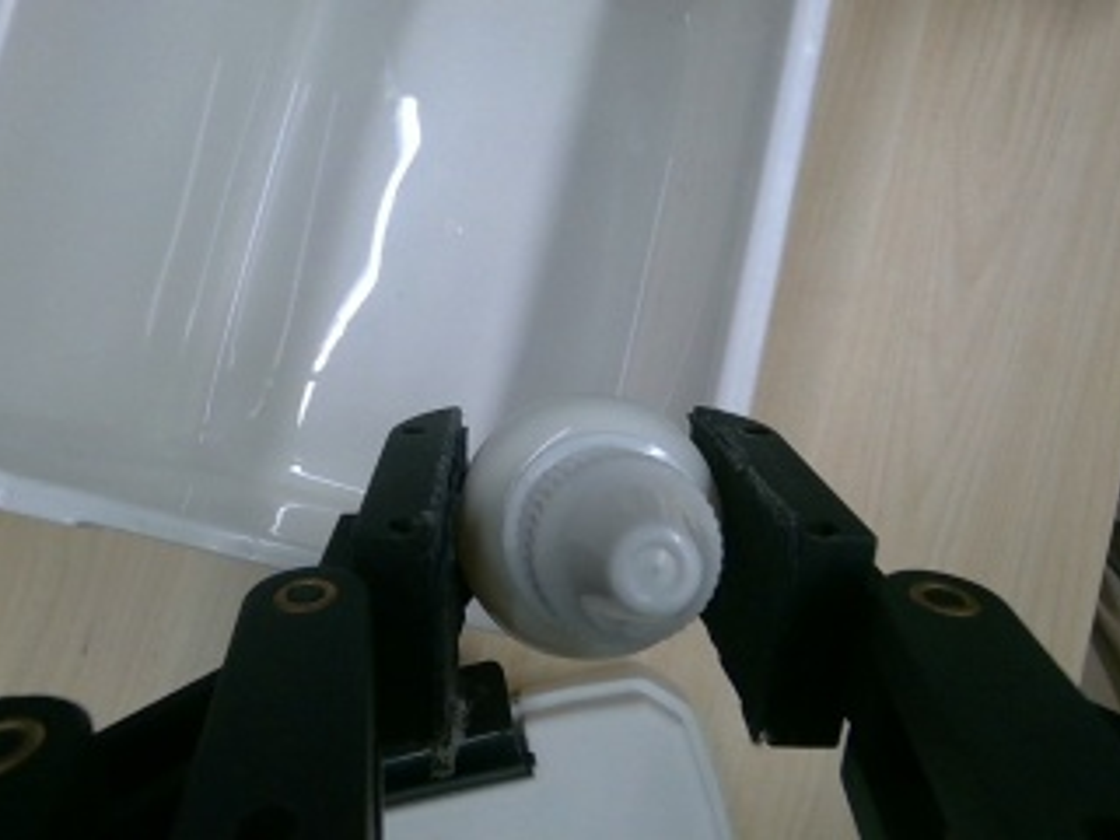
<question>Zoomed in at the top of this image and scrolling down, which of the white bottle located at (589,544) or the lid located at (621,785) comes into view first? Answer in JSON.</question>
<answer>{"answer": "the white bottle"}</answer>
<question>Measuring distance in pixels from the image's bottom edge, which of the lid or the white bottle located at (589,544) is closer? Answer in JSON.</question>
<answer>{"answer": "the lid"}</answer>
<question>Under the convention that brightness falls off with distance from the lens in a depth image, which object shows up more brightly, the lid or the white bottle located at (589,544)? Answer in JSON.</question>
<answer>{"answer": "the white bottle"}</answer>
